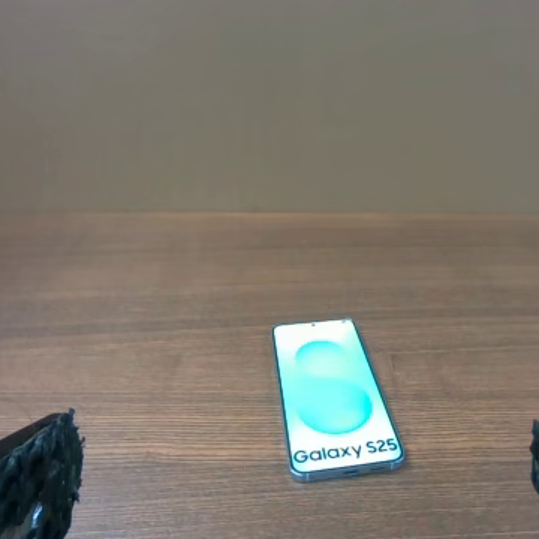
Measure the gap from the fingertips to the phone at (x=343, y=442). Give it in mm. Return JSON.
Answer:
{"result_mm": 217}
